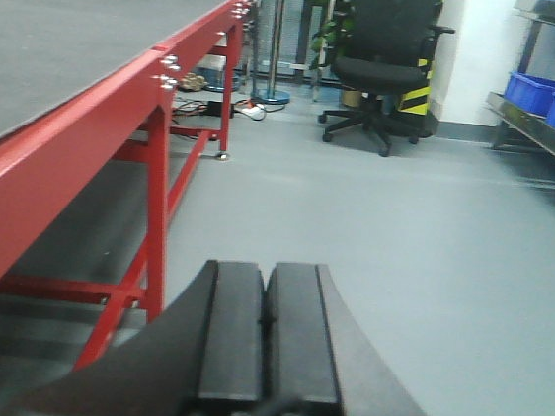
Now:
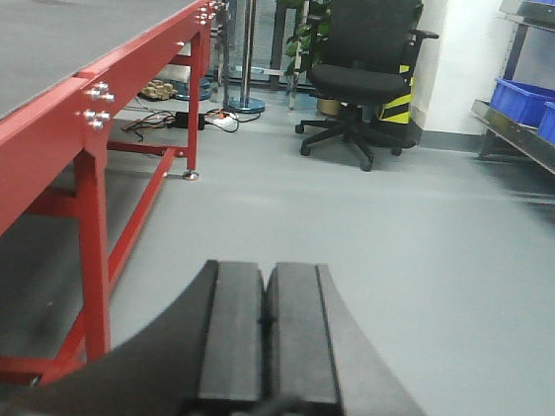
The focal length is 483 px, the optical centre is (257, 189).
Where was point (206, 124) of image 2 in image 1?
[235, 113]
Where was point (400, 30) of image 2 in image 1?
[420, 25]
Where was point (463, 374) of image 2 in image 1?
[461, 320]
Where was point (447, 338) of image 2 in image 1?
[449, 293]
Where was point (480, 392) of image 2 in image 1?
[474, 335]
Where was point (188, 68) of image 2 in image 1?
[223, 58]
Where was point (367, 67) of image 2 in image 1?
[388, 61]
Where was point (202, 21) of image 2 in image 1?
[238, 15]
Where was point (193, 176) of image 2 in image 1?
[224, 156]
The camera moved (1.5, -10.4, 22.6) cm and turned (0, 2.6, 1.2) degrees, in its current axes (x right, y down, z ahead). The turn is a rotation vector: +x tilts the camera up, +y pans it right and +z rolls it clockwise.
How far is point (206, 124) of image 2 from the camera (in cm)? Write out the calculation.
Match in image 1: (235, 113)
Lens distortion: small
With the camera's turn undone = (235, 113) rotated by (0, -2.6, -1.2) degrees = (211, 113)
Parallax in y = 113 - 124 = -11 px
Pixels from centre = 113 - 189 = -76 px
Depth = (focal length * move down - pixels from centre * move ahead) / parallax = (483 * (-10.4) - (-76) * 22.6) / (-11) = (-5023.2 - (-1717.6)) / (-11) = -3305.6 / (-11) = 300.5 cm
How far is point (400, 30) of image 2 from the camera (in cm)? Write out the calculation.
Match in image 1: (420, 25)
Lens distortion: small
With the camera's turn undone = (420, 25) rotated by (0, -2.6, -1.2) degrees = (393, 24)
Parallax in x = 393 - 400 = -7 px, too small to triangulate
Depth: about 272.6 cm
